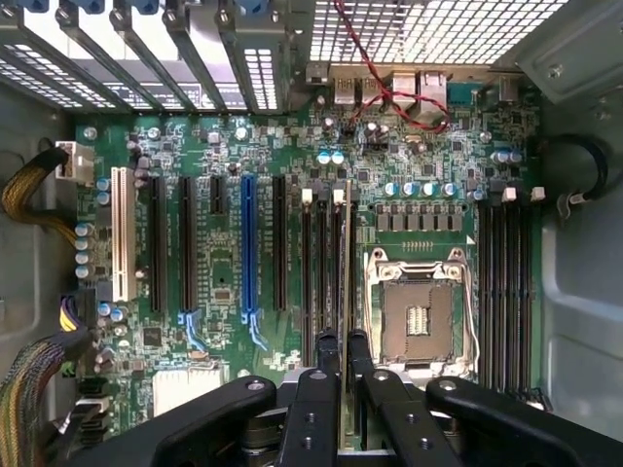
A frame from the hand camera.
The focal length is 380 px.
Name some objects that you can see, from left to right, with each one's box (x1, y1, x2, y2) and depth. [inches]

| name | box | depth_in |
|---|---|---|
| multicolored cable bundle | [0, 326, 92, 467] | 6.9 |
| multicolored cable bundle | [2, 148, 76, 245] | 7.3 |
| black cable | [37, 137, 55, 153] | 9.2 |
| multicolored cable bundle | [59, 297, 84, 332] | 8.7 |
| green motherboard | [76, 84, 539, 434] | 10.3 |
| black cable | [547, 133, 608, 200] | 8.6 |

